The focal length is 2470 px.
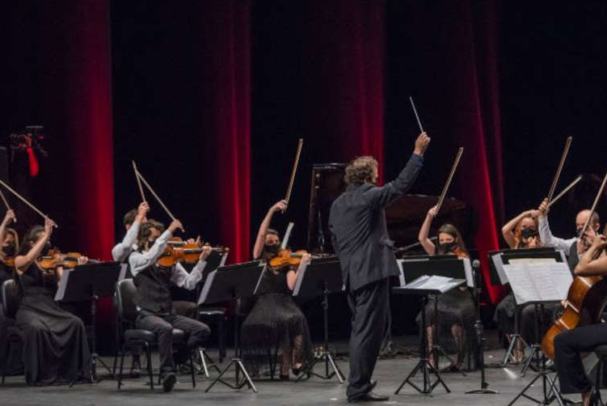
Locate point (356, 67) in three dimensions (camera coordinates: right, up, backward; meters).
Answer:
(0.56, 1.45, -26.46)

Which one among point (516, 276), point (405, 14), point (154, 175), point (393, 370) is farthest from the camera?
point (405, 14)

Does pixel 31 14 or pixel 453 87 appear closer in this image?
pixel 31 14

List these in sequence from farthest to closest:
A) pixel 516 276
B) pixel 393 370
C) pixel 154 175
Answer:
pixel 154 175, pixel 393 370, pixel 516 276

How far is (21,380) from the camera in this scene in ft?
61.2

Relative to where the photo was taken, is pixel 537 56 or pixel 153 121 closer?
pixel 153 121

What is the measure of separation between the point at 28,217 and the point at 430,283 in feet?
22.9

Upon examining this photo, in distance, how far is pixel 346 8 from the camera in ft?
86.7

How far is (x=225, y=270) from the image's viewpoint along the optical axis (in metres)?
17.0

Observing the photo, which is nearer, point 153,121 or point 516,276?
point 516,276

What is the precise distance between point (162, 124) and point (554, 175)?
19.3 ft

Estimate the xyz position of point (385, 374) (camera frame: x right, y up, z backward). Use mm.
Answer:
(621, -1306, -18761)

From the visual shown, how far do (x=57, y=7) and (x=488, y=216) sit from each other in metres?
7.50

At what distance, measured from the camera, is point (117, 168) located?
2378 cm

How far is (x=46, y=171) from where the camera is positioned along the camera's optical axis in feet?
72.9

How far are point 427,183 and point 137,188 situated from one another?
16.9ft

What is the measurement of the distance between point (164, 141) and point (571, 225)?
197 inches

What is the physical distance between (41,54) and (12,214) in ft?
9.07

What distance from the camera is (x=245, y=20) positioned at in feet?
80.0

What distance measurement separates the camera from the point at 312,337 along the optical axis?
972 inches

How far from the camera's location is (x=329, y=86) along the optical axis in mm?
26306

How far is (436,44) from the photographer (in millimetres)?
27939

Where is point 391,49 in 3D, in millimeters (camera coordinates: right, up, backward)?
(1005, 1747, -28121)
